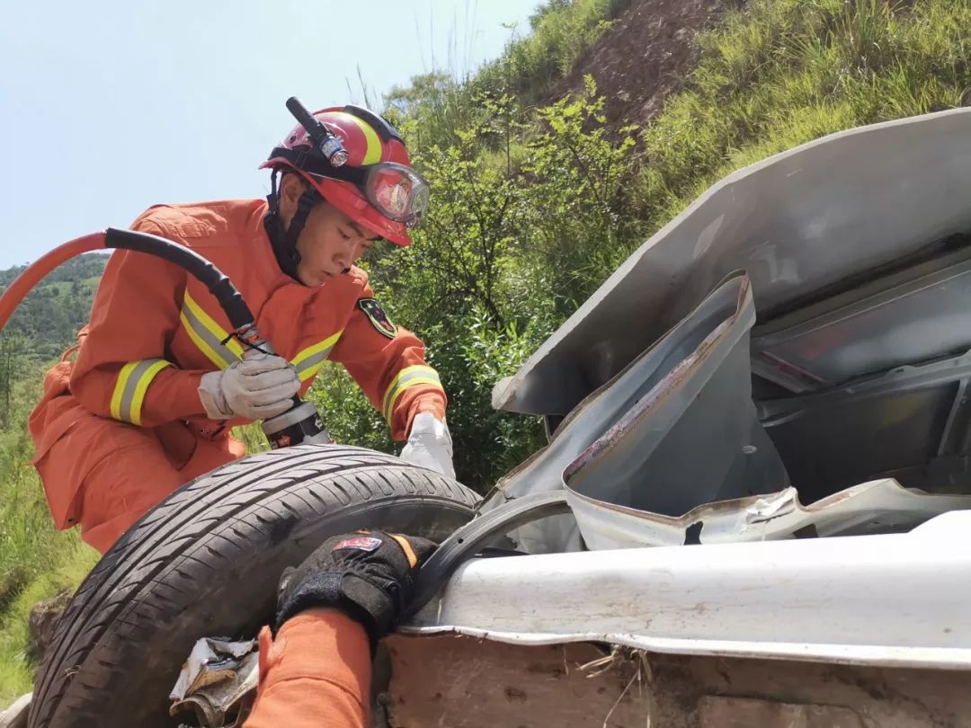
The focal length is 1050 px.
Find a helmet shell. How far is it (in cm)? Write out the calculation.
Pixel: (359, 156)
Opposite edges: (314, 113), (407, 244)
Span in pixels = sqrt((407 - 314)^2 + (244 - 113)^2) = 161 px
Actual span ≈ 27.9 cm
Depth = focal length * actual span / span in pixels = 1050 * 27.9 / 161 = 182.0 cm
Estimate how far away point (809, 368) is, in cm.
136.9
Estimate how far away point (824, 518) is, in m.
0.975
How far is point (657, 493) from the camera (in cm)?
116.2
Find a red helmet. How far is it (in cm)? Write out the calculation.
Pixel: (362, 172)
Opposite edges: (294, 128), (421, 217)
Span in pixels = sqrt((421 - 294)^2 + (217 - 128)^2) = 155 px
Actual span ≈ 27.0 cm
Depth = focal length * actual span / span in pixels = 1050 * 27.0 / 155 = 182.9 cm
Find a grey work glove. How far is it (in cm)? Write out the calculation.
Pixel: (355, 580)
Opposite edges: (278, 599), (433, 550)
Span in pixels = sqrt((433 - 278)^2 + (599 - 550)^2) = 163 px
Actual span ≈ 16.1 cm
Depth = focal length * actual span / span in pixels = 1050 * 16.1 / 163 = 103.7 cm
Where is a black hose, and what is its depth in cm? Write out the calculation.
Pixel: (191, 266)
Opposite edges: (111, 227), (253, 316)
Span in pixels = sqrt((253 - 111)^2 + (316 - 227)^2) = 168 px
Actual span ≈ 25.2 cm
Depth = focal length * actual span / span in pixels = 1050 * 25.2 / 168 = 157.5 cm
